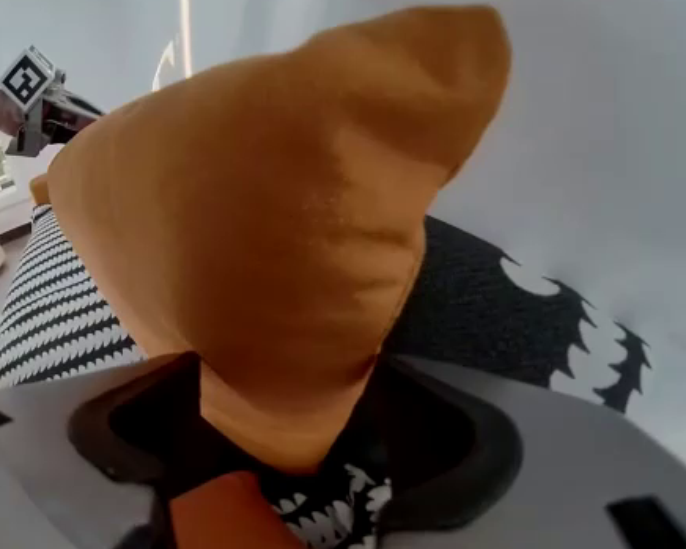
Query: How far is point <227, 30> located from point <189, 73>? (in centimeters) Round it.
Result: That's roughly 23 cm.
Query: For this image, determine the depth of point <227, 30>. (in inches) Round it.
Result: I'd say 9 in.
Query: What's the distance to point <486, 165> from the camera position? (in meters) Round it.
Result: Its depth is about 0.15 m.
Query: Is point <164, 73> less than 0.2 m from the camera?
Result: No
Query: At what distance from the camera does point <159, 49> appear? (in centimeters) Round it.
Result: 39 cm.
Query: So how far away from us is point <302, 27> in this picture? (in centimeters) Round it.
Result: Point <302, 27> sits about 16 cm away.
